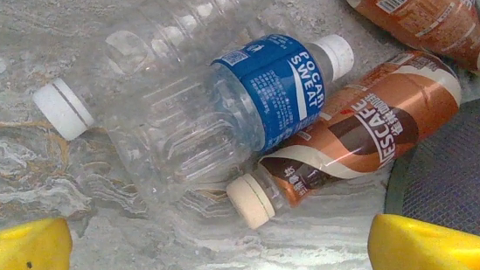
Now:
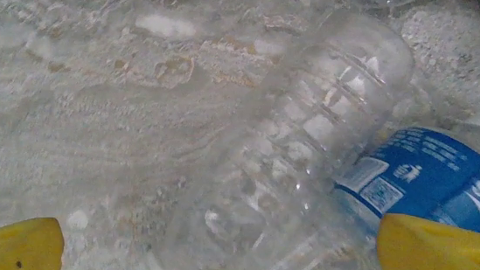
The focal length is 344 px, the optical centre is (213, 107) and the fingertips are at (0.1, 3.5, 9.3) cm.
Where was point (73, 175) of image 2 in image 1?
[1, 29]
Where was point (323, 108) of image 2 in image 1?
out of view
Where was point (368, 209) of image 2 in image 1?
[224, 65]
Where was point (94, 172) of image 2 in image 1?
[21, 31]
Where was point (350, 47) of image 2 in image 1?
out of view
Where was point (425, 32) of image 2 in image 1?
out of view
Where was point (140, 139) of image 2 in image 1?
[67, 15]
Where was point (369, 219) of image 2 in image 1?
[223, 70]
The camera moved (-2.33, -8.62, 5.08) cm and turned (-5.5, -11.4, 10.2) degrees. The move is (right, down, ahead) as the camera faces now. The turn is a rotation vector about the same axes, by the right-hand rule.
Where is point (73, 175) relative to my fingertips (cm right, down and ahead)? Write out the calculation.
Match in image 1: (1, 29)
Lens distortion: small
With the camera's turn undone = (1, 29) rotated by (5.5, 11.4, -10.2) degrees = (71, 33)
Shift in y = 33 - 175 = -142 px
Pixels from centre = 33 - 107 = -74 px
Depth = (focal length * move down - pixels from centre * move ahead) / shift = (344 * (-8.62) - (-74) * 5.08) / (-142) = (-2965.28 - (-375.92)) / (-142) = -2589.36 / (-142) = 18.2 cm
Right of the camera = (x - centre x) * depth / focal length = (73 - 213) * 18.2 / 344 = -7.4 cm
Down from the camera = (y - centre y) * depth / focal length = (175 - 107) * 18.2 / 344 = 3.6 cm
From the fingertips = (right, down, depth) - fingertips = (-7.4, 3.6, 18.2) - (0.1, 3.5, 9.3) = (-7.5, 0.1, 8.9) cm
If I closed now, would that point be between the fingertips? no
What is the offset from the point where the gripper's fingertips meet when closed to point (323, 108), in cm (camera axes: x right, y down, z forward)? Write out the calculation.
Match in image 1: out of view, so can't triangulate
Depth ≈ 14.9 cm
Right of the camera = (x - centre x) * depth / focal length = (323 - 213) * 14.9 / 344 = 4.8 cm
Down from the camera = (y - centre y) * depth / focal length = (108 - 107) * 14.9 / 344 = 0.0 cm
From the fingertips = (right, down, depth) - fingertips = (4.8, 0.0, 14.9) - (0.1, 3.5, 9.3) = (4.7, -3.5, 5.6) cm
If I closed now, would that point be between the fingertips? no
